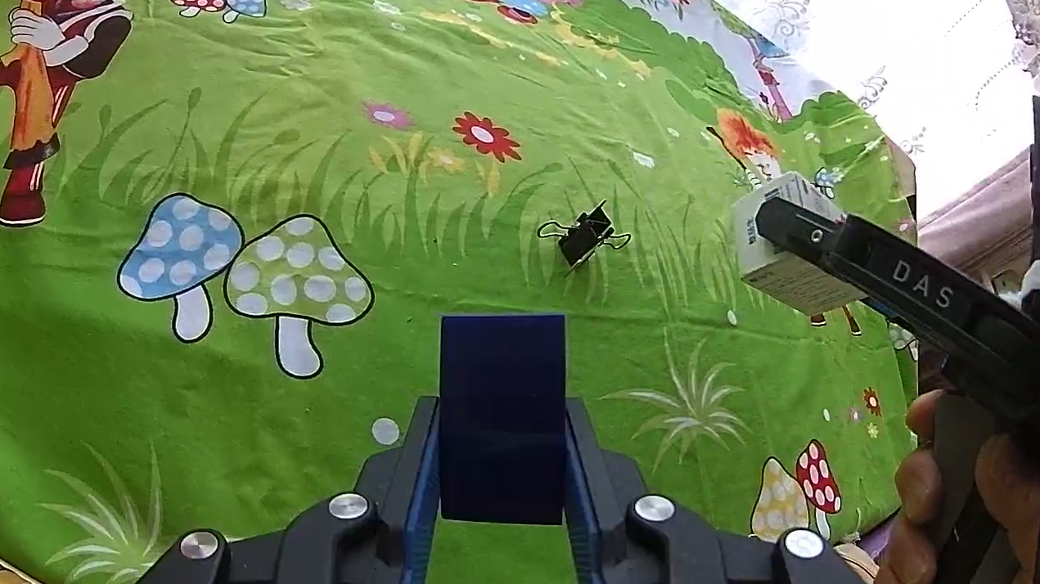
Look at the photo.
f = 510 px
- Measuring distance in pixels from the image's bottom edge, which of the dark blue block located at 503,365 or the black binder clip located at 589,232 is closer?
- The dark blue block.
- With scissors working down from the picture's top, which of the dark blue block located at 503,365 or the black binder clip do they reach first?
- The black binder clip.
- When rendering a z-buffer whose values increase with distance from the camera, which has the smaller value, the black binder clip or the dark blue block located at 503,365?
- The dark blue block.
- To make the dark blue block located at 503,365 as far from the camera as the black binder clip, which way would the dark blue block located at 503,365 need to move, away from the camera or toward the camera?
- Away from the camera.
